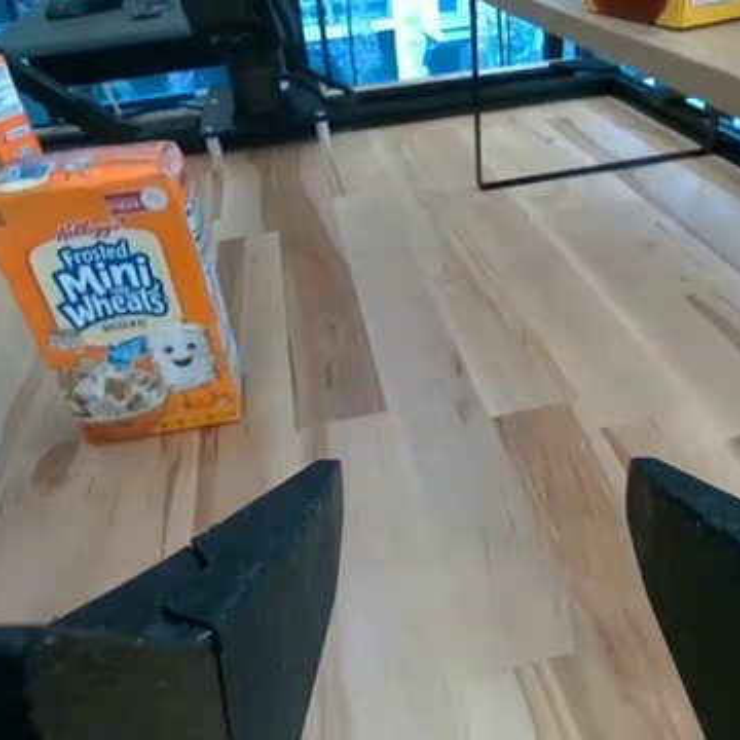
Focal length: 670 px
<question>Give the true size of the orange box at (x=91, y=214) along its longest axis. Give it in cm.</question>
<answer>approx. 12.7 cm</answer>
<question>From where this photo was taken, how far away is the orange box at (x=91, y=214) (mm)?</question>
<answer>approx. 253 mm</answer>
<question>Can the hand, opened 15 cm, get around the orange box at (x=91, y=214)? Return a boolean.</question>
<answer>true</answer>
